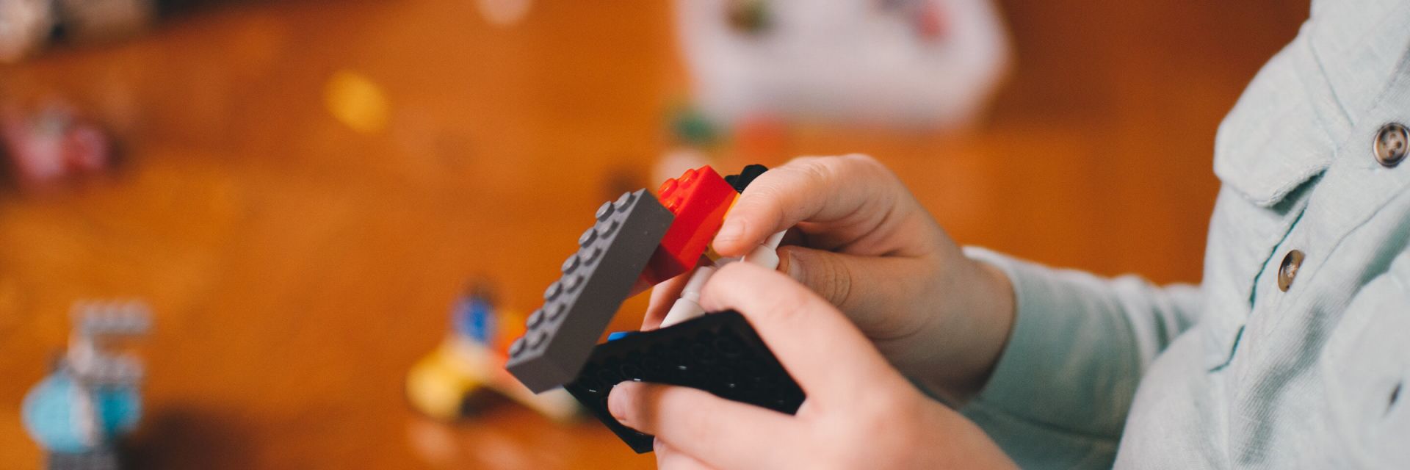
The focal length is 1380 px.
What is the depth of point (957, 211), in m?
0.632
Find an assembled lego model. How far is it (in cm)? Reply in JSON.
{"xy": [669, 349], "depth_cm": 26.2}
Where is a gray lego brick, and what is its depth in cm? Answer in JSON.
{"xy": [588, 291], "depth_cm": 25.7}
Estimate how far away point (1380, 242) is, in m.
0.263
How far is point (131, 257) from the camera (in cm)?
54.4
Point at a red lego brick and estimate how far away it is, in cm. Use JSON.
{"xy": [689, 222], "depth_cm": 27.6}
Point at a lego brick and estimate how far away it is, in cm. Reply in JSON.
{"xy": [687, 364], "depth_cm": 26.5}
